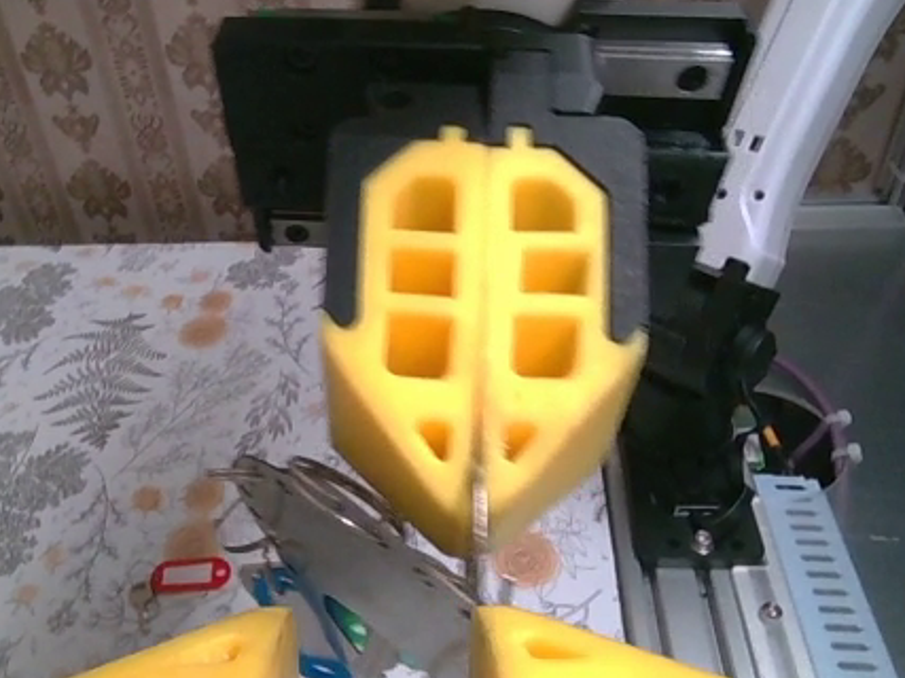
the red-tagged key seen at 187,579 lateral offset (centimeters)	left 11.1
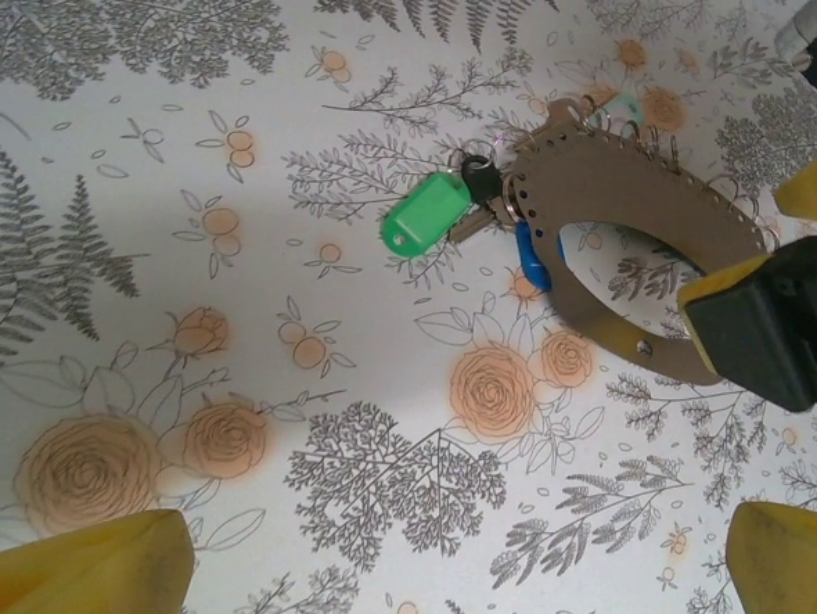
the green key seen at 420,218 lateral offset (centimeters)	left 1.4
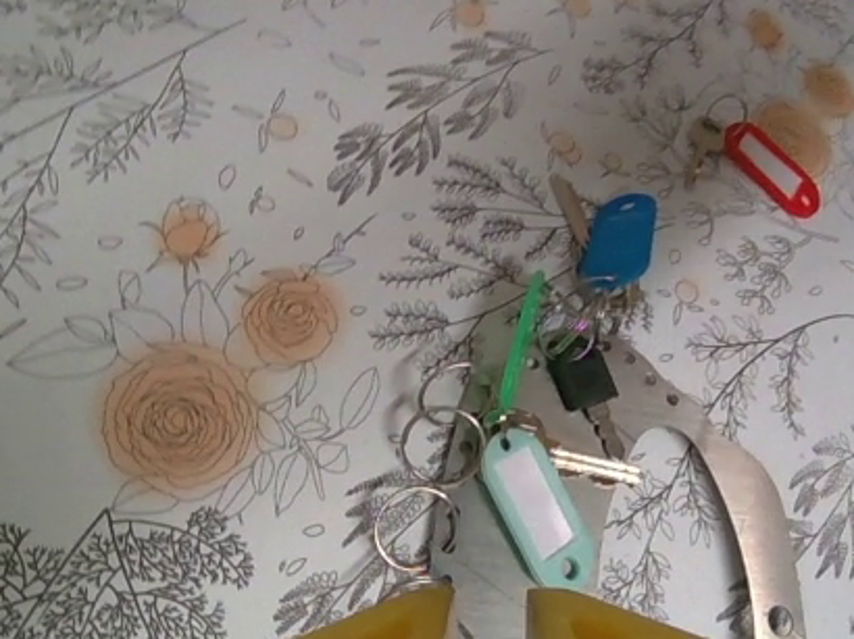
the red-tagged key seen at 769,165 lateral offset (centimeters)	right 11.3
